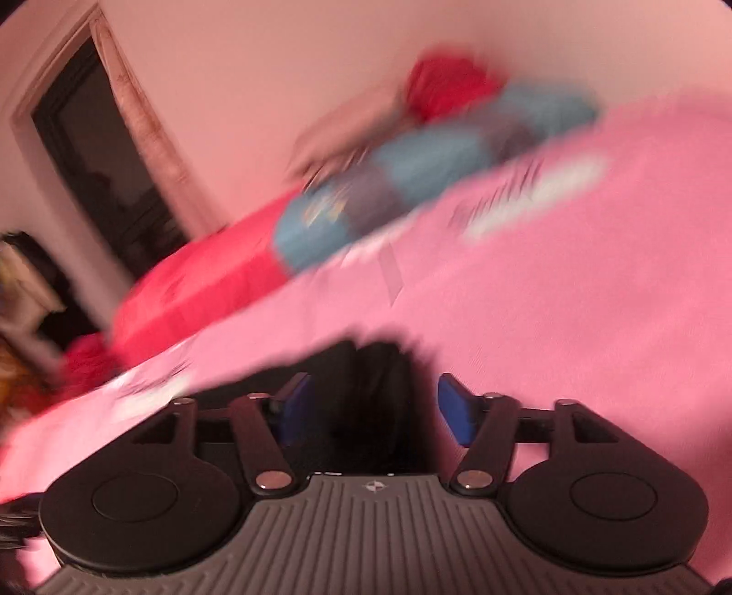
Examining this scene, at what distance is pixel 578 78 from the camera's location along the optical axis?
27.70 inches

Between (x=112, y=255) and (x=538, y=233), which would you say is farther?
(x=112, y=255)

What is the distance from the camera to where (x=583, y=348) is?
0.180m

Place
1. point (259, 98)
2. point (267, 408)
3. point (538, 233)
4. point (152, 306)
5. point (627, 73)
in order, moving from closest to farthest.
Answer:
point (267, 408) → point (538, 233) → point (627, 73) → point (152, 306) → point (259, 98)

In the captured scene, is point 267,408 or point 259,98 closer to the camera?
point 267,408

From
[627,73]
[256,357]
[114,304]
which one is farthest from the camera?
[114,304]

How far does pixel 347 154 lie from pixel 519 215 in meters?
0.894

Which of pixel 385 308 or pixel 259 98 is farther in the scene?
pixel 259 98

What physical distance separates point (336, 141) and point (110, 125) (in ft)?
4.975

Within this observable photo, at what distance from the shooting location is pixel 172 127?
1.212 metres

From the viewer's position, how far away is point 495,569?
3.5 centimetres

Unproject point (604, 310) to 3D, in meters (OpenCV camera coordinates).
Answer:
(0.152, 0.008, 0.190)

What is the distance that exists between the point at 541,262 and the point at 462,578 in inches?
10.31

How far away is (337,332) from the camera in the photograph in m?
0.325

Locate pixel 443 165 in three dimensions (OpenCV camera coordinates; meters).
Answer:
(0.170, -0.326, 0.792)

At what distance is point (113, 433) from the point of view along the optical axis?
0.387m

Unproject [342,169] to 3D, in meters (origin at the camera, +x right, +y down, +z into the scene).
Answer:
(-0.110, -0.434, 1.099)

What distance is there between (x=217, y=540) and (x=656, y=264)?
11.03 inches

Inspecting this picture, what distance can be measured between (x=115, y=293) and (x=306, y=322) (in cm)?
200.4

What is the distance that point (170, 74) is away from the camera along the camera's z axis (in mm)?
1080

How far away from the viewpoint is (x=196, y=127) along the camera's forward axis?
48.58 inches

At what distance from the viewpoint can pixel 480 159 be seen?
783 mm

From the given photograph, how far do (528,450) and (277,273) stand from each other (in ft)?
2.734
